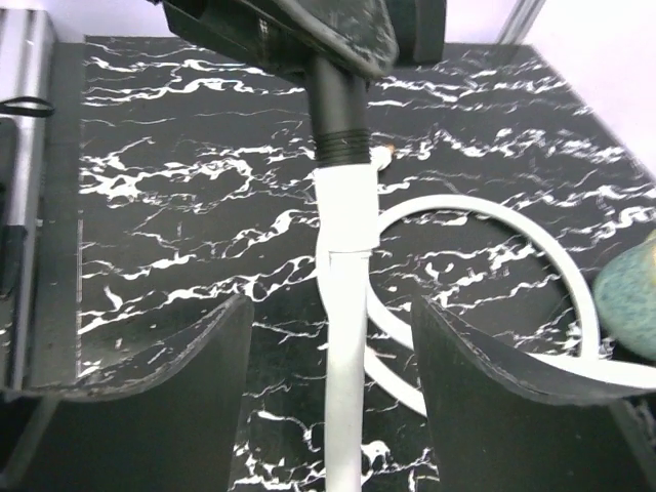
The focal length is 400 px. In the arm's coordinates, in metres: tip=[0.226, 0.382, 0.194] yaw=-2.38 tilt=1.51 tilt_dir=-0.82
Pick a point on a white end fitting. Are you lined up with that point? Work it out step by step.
White end fitting: pixel (346, 189)
Where the gripper would land if it went straight down: (327, 302)
Error right in the picture ≈ 0.000 m
Error up in the picture ≈ 0.022 m
Picture right, in the arm's axes = (cos(yaw), sin(yaw)) = (cos(-2.38), sin(-2.38)) = (-0.724, -0.690)
Picture up, in the arm's axes = (-sin(yaw), cos(yaw)) = (0.690, -0.724)
Move = error right · picture right + error up · picture up = 0.000 · (-0.724, -0.690) + 0.022 · (0.690, -0.724) = (0.015, -0.016) m
New position = tip + move = (0.226, 0.382) + (0.015, -0.016) = (0.241, 0.366) m
Distance to move = √(0.015² + (-0.016)²) = 0.022 m
Lined up (within 0.02 m)? 0.022 ≥ 0.02, so no
